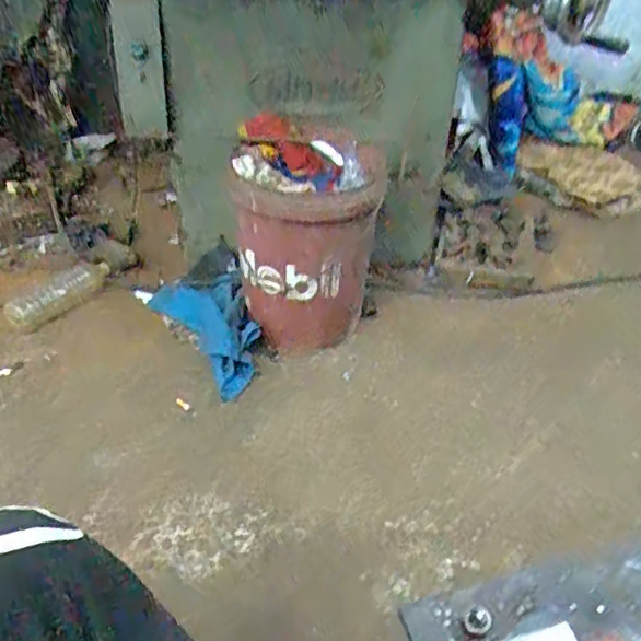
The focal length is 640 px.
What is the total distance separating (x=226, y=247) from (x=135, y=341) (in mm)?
291

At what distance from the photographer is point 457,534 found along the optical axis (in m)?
1.03

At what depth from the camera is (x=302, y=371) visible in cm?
131.3

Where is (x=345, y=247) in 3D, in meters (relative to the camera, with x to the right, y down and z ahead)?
(0.047, -0.137, 1.206)

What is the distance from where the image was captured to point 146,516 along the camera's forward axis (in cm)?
106.9

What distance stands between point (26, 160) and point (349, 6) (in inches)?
31.05

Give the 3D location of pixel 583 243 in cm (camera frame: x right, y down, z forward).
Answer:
(69.0, -20.2, 167.3)

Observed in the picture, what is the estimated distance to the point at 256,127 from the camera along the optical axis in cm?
133.1

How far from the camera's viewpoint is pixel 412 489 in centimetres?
108.1

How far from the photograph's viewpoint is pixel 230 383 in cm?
127.4

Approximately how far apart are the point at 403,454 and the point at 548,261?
0.73 m

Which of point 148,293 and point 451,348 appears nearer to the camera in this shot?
point 451,348

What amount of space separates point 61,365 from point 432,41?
100.9 cm

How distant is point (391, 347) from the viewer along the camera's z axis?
1347mm

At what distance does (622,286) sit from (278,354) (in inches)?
34.65

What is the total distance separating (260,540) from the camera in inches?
39.90

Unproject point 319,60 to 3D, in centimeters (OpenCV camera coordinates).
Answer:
(-0.1, -51.2, 125.9)

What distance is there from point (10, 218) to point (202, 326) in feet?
1.87

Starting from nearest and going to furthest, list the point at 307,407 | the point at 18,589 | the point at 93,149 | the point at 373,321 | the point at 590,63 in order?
the point at 18,589, the point at 307,407, the point at 373,321, the point at 93,149, the point at 590,63

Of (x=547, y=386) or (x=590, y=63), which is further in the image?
(x=590, y=63)

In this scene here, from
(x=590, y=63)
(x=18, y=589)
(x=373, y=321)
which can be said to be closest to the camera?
(x=18, y=589)

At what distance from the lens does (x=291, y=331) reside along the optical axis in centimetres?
129.9

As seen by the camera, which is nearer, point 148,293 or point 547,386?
point 547,386
